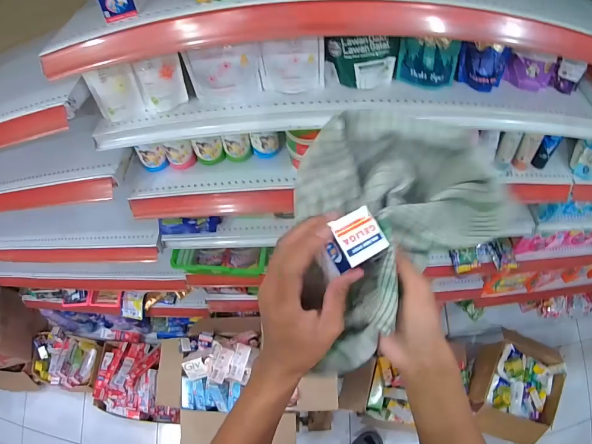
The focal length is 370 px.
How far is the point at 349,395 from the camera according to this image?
46.61 inches

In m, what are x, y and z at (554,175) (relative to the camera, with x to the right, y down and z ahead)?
(0.522, -0.099, 0.600)

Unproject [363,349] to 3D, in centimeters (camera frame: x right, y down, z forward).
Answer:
(6.3, 11.7, 31.9)

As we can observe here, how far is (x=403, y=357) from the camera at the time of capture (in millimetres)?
303

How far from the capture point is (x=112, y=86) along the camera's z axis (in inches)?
18.70

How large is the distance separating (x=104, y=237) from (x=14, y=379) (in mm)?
1287

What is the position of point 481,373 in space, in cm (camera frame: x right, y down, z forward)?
(67.8, 54.1, 111.7)

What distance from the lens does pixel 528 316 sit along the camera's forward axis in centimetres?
131.0

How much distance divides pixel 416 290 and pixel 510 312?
4.408 ft

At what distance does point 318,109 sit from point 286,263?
0.292 m

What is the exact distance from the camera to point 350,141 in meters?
0.325

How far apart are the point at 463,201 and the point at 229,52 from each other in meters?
0.349

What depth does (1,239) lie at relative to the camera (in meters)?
0.831

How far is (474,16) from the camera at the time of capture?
419 millimetres

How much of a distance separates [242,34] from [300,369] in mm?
406

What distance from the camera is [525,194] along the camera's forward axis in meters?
0.720

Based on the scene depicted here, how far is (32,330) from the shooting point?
1.283m

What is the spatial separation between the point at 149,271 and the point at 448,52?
80.9 centimetres
